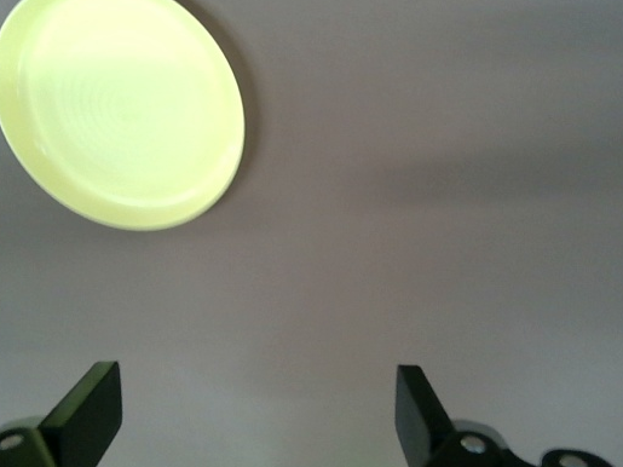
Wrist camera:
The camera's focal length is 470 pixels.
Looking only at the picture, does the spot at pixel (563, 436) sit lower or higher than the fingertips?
Lower

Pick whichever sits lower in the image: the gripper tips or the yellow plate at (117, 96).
The gripper tips

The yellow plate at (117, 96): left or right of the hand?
Left

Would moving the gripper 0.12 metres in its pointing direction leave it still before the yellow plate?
Yes

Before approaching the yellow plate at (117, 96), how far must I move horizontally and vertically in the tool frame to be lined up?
Left 0.118 metres, up 0.119 metres

